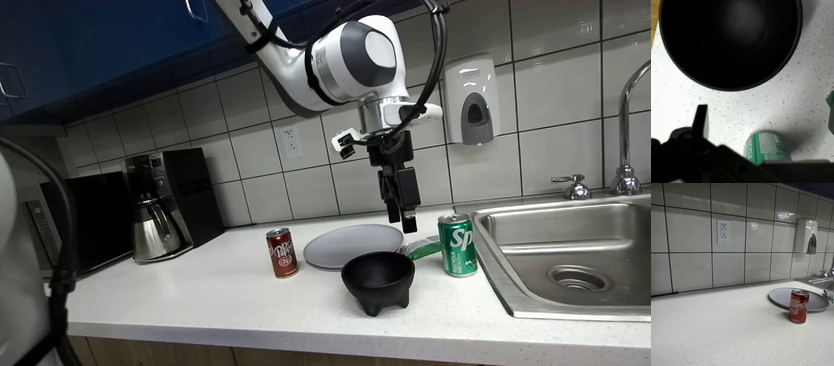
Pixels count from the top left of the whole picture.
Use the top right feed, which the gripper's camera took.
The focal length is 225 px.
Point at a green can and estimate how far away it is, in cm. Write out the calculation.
Pixel: (767, 147)
Opposite edges: (743, 149), (786, 145)
Span in pixels = sqrt((786 - 743)**2 + (149 - 145)**2) = 43 px
Actual span ~ 5.0 cm
Depth = focal length * actual span / span in pixels = 225 * 5.0 / 43 = 26.2 cm
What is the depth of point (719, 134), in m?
0.295
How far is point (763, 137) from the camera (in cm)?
26.6
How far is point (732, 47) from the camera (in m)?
0.247
